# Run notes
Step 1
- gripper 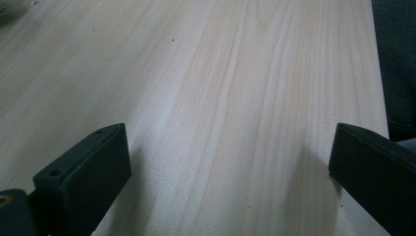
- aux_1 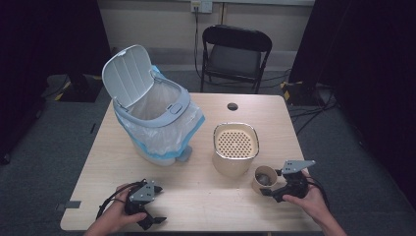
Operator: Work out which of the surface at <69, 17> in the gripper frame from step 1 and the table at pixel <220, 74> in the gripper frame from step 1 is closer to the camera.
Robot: table at pixel <220, 74> in the gripper frame from step 1
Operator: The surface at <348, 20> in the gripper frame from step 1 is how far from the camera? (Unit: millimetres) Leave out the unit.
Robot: 147
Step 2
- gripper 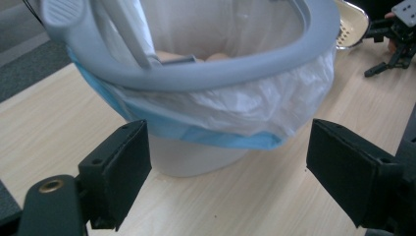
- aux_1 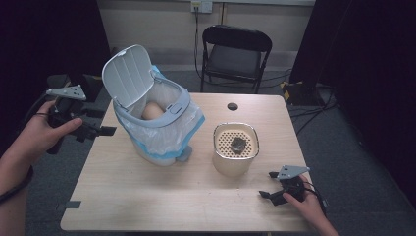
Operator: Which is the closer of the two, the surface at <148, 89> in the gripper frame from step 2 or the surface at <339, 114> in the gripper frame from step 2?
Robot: surface at <148, 89> in the gripper frame from step 2
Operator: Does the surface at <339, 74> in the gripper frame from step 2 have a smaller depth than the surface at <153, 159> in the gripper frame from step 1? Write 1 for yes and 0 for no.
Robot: 0
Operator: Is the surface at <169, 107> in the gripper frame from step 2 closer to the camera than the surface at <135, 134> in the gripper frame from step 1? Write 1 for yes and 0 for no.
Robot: 0
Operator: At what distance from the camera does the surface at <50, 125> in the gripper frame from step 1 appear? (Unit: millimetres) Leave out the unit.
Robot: 107
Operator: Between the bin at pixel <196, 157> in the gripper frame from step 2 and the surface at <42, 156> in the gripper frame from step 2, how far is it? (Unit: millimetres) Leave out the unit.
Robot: 257
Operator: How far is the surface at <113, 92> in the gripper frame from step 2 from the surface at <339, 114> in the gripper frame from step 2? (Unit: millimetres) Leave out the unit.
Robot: 428
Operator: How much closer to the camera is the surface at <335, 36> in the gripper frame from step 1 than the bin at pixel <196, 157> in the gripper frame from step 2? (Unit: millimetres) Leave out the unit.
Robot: 161
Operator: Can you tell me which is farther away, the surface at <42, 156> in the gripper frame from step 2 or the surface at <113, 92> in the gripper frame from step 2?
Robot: surface at <42, 156> in the gripper frame from step 2
